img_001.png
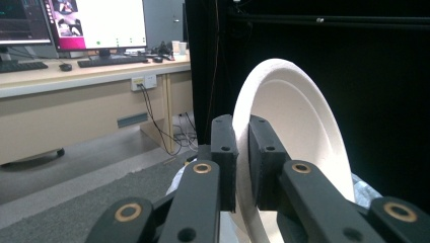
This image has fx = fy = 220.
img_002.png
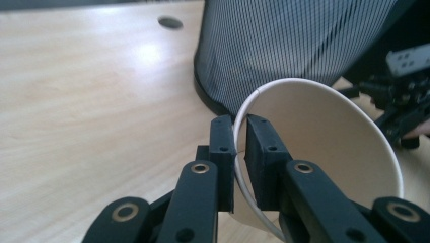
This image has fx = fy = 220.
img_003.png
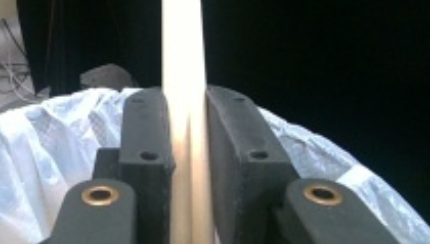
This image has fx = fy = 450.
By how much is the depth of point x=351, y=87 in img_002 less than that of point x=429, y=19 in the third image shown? 0.54 m.
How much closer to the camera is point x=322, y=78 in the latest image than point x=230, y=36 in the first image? 0.21 m.
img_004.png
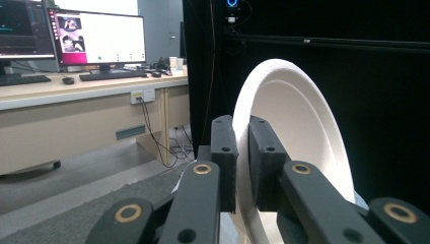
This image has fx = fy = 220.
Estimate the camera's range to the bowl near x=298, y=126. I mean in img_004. 0.21 m.
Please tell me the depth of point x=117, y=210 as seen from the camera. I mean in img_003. 0.07 m.
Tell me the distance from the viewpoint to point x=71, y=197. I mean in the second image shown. 0.20 m.
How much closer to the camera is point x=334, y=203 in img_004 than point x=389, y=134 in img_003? 1.03 m.
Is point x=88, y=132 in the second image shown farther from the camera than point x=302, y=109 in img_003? No.
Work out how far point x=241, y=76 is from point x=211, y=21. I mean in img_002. 0.07 m.
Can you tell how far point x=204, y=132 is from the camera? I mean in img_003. 0.12 m.
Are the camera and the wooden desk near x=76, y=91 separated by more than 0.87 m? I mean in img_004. Yes.
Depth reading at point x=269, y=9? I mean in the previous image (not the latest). 1.12 m.
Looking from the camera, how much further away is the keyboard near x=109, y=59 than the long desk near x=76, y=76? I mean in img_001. 0.31 m.
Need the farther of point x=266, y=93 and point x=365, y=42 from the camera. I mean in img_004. Point x=365, y=42.
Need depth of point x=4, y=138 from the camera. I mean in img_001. 1.10 m.
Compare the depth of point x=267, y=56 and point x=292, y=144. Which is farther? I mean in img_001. Point x=267, y=56.
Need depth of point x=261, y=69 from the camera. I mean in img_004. 0.16 m.
